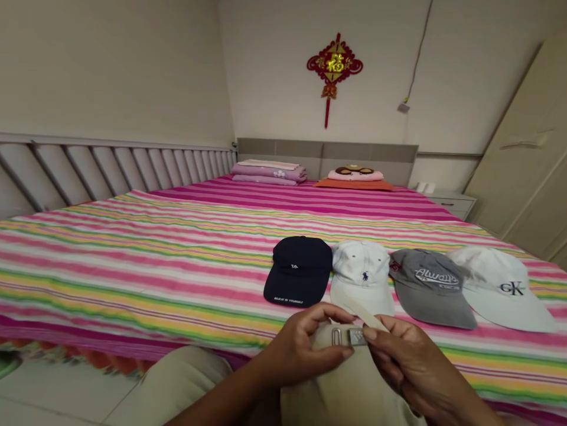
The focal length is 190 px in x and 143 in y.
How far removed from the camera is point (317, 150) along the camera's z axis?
2.02 meters

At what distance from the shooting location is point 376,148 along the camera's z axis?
1818 millimetres

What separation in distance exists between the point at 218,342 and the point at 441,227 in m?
0.99

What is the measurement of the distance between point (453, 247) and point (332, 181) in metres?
1.29

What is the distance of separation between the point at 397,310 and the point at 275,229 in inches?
21.69

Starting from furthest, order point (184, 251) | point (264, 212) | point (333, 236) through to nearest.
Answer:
point (264, 212) → point (333, 236) → point (184, 251)

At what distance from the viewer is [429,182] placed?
1927 millimetres

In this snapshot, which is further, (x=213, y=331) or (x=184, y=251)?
(x=184, y=251)

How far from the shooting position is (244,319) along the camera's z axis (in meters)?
0.41

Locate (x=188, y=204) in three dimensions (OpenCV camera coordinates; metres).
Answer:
(-0.522, -0.061, 1.142)

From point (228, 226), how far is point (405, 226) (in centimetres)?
80.9

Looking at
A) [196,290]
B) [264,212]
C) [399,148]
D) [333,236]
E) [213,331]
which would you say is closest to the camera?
[213,331]

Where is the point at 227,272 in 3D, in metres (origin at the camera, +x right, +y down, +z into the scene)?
(-0.151, 0.220, 0.544)

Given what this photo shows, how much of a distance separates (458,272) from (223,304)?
0.57 metres

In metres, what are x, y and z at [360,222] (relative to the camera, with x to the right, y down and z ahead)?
(0.379, 0.061, 0.863)

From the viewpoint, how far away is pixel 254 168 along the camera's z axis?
192.5 cm

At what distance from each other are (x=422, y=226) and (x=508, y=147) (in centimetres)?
170.2

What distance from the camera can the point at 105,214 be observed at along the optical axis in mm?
1016

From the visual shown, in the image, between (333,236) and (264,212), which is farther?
(264,212)

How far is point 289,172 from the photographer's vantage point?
1.79 metres

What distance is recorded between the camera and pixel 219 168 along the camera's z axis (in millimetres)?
2165

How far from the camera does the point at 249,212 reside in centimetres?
99.4
